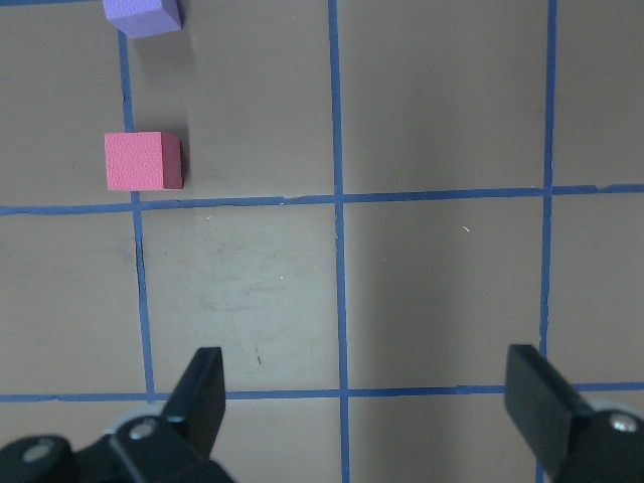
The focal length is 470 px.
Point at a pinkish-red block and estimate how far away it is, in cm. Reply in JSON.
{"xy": [142, 160], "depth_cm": 48.7}
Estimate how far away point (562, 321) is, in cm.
55.8
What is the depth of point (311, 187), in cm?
54.5
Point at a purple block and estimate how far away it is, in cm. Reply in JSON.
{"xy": [139, 19], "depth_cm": 48.2}
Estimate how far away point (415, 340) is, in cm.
56.5
